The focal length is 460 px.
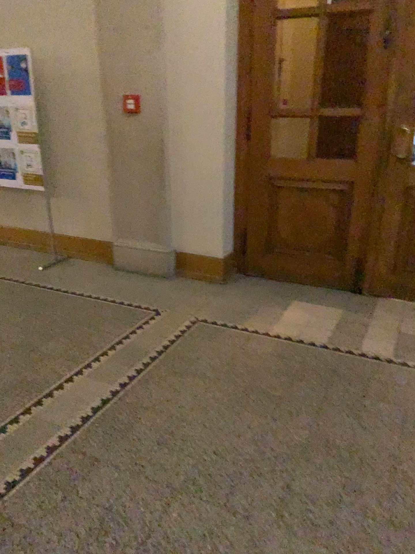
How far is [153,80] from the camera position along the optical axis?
12.0 ft

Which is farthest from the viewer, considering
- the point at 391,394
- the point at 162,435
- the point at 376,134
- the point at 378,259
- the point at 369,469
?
the point at 378,259

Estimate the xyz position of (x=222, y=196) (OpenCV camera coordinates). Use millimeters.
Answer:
(136, -628, 3893)

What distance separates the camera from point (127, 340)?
10.1ft

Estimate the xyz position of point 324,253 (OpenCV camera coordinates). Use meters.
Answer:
(0.99, -0.15, 3.88)

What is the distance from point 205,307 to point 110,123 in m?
1.80

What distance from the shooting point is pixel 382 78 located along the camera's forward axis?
3.28 metres

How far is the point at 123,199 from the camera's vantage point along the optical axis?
4137mm

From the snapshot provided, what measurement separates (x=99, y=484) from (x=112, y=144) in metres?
2.93

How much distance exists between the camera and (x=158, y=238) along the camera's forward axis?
4.12m

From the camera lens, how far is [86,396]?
2469 millimetres

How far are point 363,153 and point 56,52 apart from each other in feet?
9.24

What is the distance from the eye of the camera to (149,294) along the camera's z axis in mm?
3773

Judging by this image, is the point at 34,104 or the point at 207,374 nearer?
the point at 207,374

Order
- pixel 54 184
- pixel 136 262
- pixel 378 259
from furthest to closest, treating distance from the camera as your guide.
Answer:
pixel 54 184, pixel 136 262, pixel 378 259

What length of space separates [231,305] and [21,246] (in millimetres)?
2643

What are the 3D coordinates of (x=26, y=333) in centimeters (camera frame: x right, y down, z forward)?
(-124, 43, 314)

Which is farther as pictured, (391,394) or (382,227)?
(382,227)

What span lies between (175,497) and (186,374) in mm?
892

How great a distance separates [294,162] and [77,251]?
236 cm

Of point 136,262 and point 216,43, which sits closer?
point 216,43

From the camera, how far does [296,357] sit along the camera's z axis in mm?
2852

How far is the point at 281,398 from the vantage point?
2.45 metres
